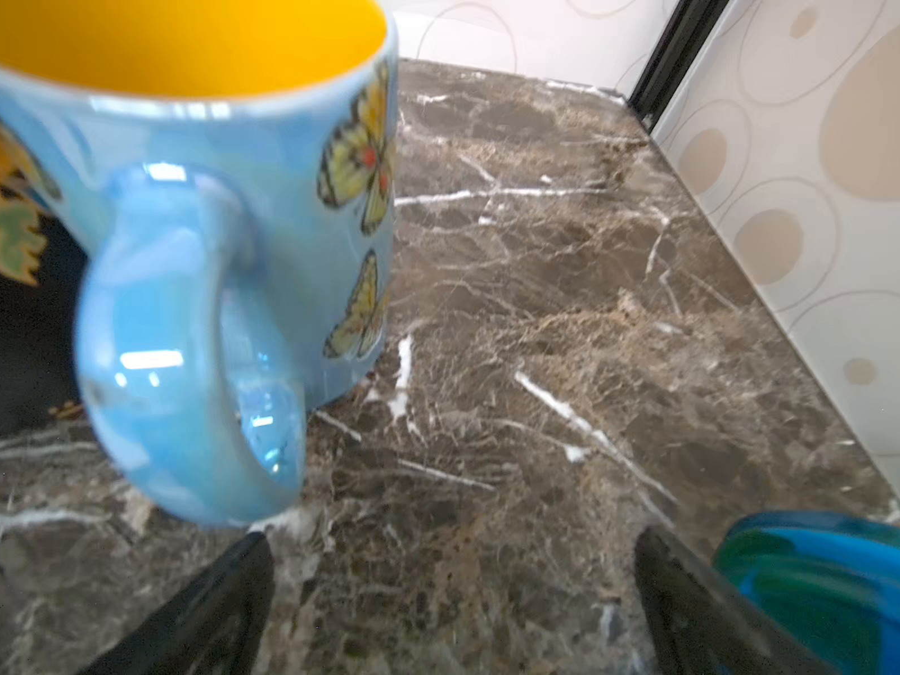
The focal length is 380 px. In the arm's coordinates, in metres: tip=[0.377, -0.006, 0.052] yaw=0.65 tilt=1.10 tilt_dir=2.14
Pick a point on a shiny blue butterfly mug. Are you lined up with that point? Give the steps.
Shiny blue butterfly mug: pixel (242, 147)
Where the gripper would land if it went straight down: (430, 571)
Offset right in the picture ~ -0.046 m
Offset up in the picture ~ 0.046 m
Picture right, in the arm's axes = (cos(yaw), sin(yaw)) = (cos(0.65), sin(0.65)) = (0.796, 0.605)
Picture up, in the arm's axes = (-sin(yaw), cos(yaw)) = (-0.605, 0.796)
Move = offset right * picture right + offset up * picture up = -0.046 * (0.796, 0.605) + 0.046 * (-0.605, 0.796) = (-0.064, 0.009) m
New position = tip + move = (0.377, -0.006) + (-0.064, 0.009) = (0.313, 0.003) m
Distance to move = sqrt((-0.064)**2 + 0.009**2) = 0.065 m
Lined up (within 0.02 m)? 0.065 >= 0.02, so no
